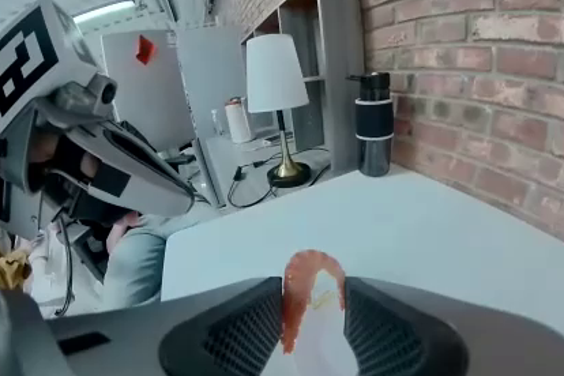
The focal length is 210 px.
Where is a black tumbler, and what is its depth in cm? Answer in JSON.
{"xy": [375, 112], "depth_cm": 43.2}
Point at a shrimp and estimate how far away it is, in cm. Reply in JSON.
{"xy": [301, 269], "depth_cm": 12.0}
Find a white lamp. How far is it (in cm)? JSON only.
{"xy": [274, 78], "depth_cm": 43.7}
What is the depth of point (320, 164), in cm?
66.9
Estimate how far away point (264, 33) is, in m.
0.82
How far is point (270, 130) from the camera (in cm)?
123.5
